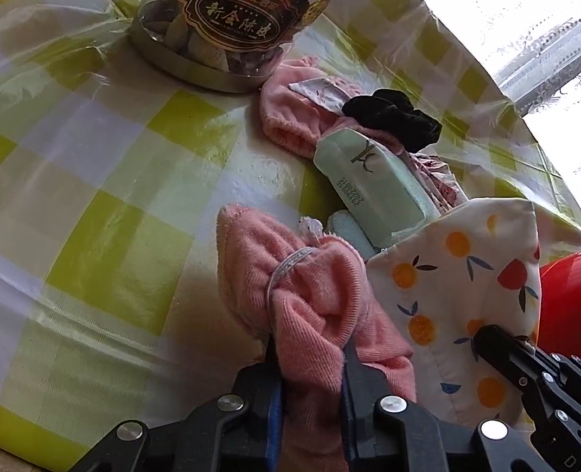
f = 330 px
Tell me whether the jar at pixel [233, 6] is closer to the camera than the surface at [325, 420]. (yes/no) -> no
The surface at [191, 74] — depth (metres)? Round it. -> about 0.22 m
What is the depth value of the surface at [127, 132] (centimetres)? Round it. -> about 17 cm
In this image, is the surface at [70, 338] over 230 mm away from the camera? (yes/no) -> no
